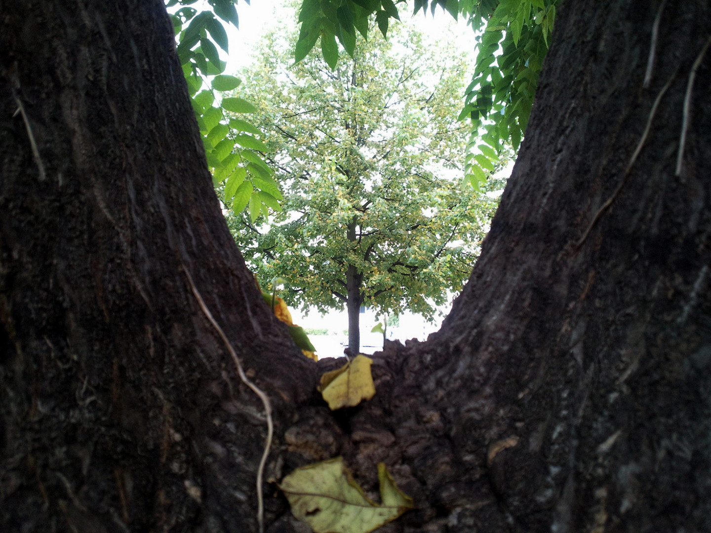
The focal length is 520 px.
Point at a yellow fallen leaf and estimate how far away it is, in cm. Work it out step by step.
Position in the image: (292, 327)
Edge pixels: (258, 283), (317, 360)
Span in pixels = √((317 − 258)² + (360 − 283)²) = 97 px
Physical span ≈ 11.9 cm
Distance from the camera = focal length × physical span ÷ span in pixels = 520 × 11.9 ÷ 97 = 63.8 cm
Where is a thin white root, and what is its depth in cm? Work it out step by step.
Position in the image: (629, 164)
Edge pixels: (578, 248), (676, 72)
Span in pixels = √((676 − 578)² + (248 − 72)²) = 201 px
Physical span ≈ 17.0 cm
Distance from the camera = focal length × physical span ÷ span in pixels = 520 × 17.0 ÷ 201 = 44.0 cm
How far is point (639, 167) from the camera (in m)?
0.438
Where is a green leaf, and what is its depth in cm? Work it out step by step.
Position in the image: (306, 39)
Edge pixels: (295, 62), (319, 19)
Span in pixels = √((319 − 295)² + (62 − 19)²) = 49 px
Physical span ≈ 7.8 cm
Distance from the camera = focal length × physical span ÷ span in pixels = 520 × 7.8 ÷ 49 = 82.8 cm
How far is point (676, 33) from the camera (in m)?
0.434
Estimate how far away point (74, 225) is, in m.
0.449
